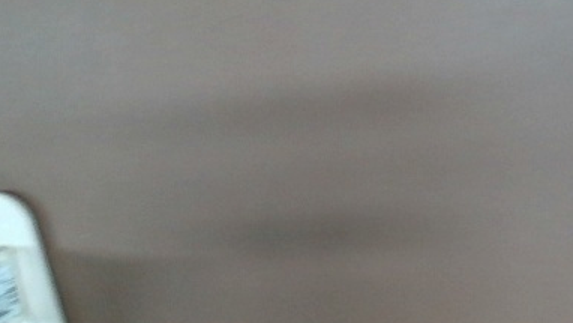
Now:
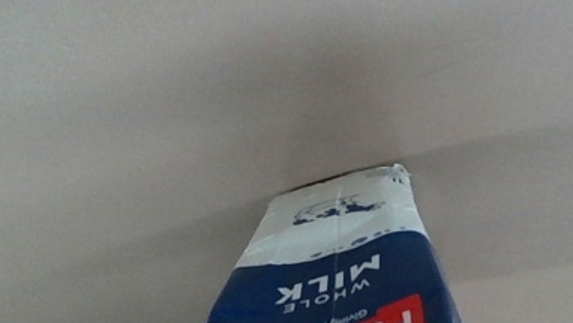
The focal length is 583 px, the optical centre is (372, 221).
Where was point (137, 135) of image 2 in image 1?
[424, 166]
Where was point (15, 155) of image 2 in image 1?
[342, 161]
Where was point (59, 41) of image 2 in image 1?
[398, 100]
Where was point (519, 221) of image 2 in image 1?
out of view
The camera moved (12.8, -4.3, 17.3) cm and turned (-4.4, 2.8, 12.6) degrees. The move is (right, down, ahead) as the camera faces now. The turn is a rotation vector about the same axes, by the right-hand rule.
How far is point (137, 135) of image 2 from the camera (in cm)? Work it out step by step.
In image 1: (424, 166)
Lens distortion: small
With the camera's turn undone = (424, 166) rotated by (4.4, -2.8, -12.6) degrees = (378, 114)
Disparity in x = 378 - 137 = 241 px
Pixels from centre = 378 - 372 = 6 px
Depth = (focal length * move right - pixels from centre * move ahead) / disparity = (583 * 12.8 - 6 * 17.3) / 241 = (7462.4 - 103.8) / 241 = 7358.6 / 241 = 30.5 cm
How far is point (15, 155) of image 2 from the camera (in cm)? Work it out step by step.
In image 1: (342, 161)
Lens distortion: small
With the camera's turn undone = (342, 161) rotated by (4.4, -2.8, -12.6) degrees = (296, 127)
Disparity in x = 296 - 15 = 281 px
Pixels from centre = 296 - 372 = -76 px
Depth = (focal length * move right - pixels from centre * move ahead) / disparity = (583 * 12.8 - (-76) * 17.3) / 281 = (7462.4 - (-1314.8)) / 281 = 8777.2 / 281 = 31.2 cm
